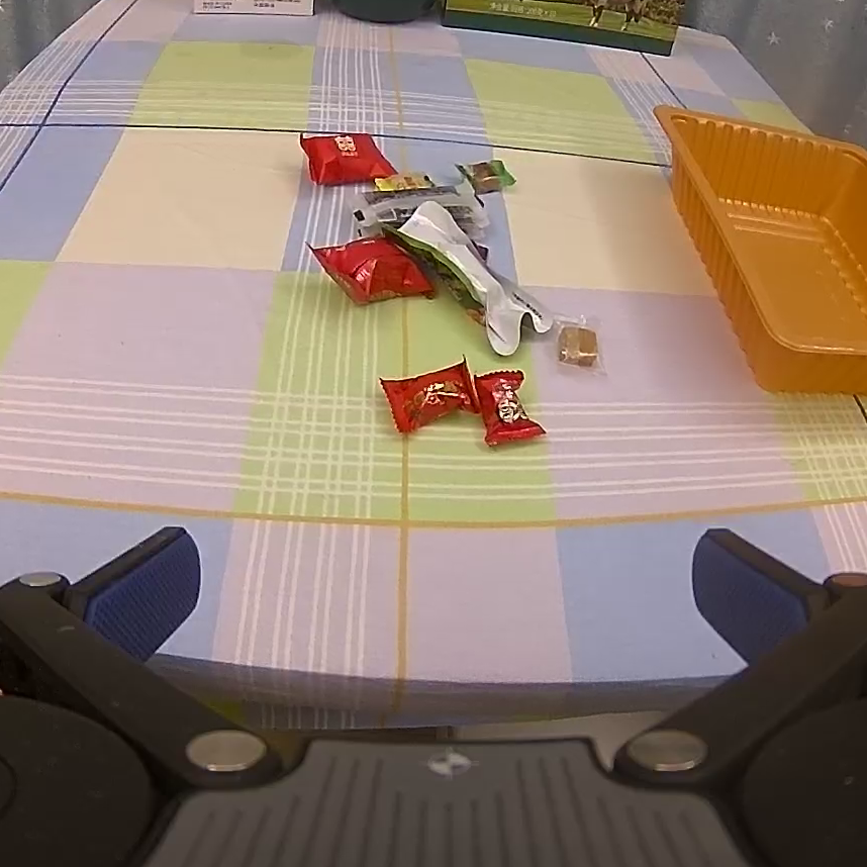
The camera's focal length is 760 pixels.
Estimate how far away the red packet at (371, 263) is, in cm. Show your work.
Physical span ≈ 3.6 cm
Endpoints: (368, 238), (377, 301)
Span in pixels = √((377 - 368)² + (301 - 238)²) = 64 px
Depth = focal length · physical span / span in pixels = 760 · 3.6 / 64 = 42.8 cm
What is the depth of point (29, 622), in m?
0.078
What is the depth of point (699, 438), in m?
0.404
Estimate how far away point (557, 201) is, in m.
0.554
